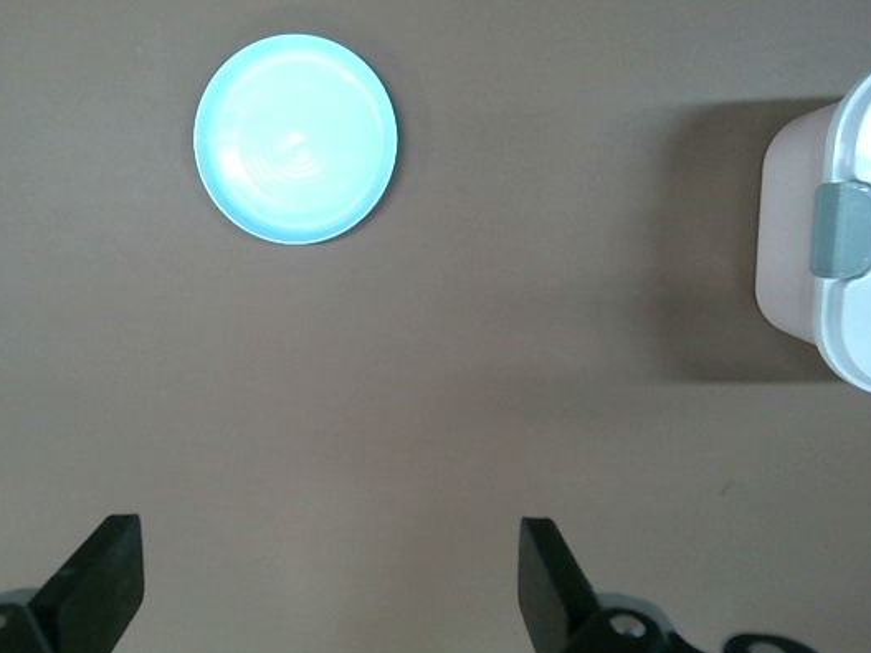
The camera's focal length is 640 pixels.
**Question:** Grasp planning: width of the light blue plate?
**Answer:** Approximately 18.4 cm

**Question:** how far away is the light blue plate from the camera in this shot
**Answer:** Approximately 58.8 cm

